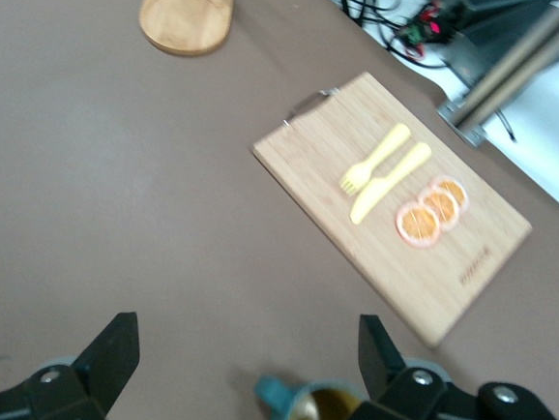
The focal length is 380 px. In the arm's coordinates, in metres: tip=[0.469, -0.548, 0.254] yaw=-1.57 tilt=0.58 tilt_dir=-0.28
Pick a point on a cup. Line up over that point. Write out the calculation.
Cup: at (332, 400)
Going straight down, the gripper lands at: (220, 363)
Offset right in the picture ≈ 0.097 m
Offset up in the picture ≈ -0.034 m
Picture right, in the arm's axes = (cos(yaw), sin(yaw)) = (cos(-1.57), sin(-1.57)) = (0.001, -1.000)
Picture up, in the arm's axes = (-sin(yaw), cos(yaw)) = (1.000, 0.001)
Move = offset right · picture right + offset up · picture up = 0.097 · (0.001, -1.000) + (-0.034) · (1.000, 0.001) = (-0.034, -0.097) m
Target = tip + move = (0.469, -0.548) + (-0.034, -0.097) = (0.435, -0.645) m
Length of the move = √((-0.034)² + (-0.097)²) = 0.103 m
Lined up before moving (within 0.02 m)? 0.103 ≥ 0.02, so no
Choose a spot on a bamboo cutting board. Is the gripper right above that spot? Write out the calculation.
Bamboo cutting board: at (430, 284)
Going straight down, the gripper lands at: (220, 363)
Offset right in the picture ≈ 0.252 m
Offset up in the picture ≈ 0.088 m
Picture right, in the arm's axes = (cos(yaw), sin(yaw)) = (cos(-1.57), sin(-1.57)) = (0.001, -1.000)
Picture up, in the arm's axes = (-sin(yaw), cos(yaw)) = (1.000, 0.001)
Move = offset right · picture right + offset up · picture up = 0.252 · (0.001, -1.000) + 0.088 · (1.000, 0.001) = (0.088, -0.252) m
Target = tip + move = (0.469, -0.548) + (0.088, -0.252) = (0.557, -0.800) m
Length of the move = √(0.088² + (-0.252)²) = 0.267 m
Lined up (within 0.02 m)? 0.267 ≥ 0.02, so no
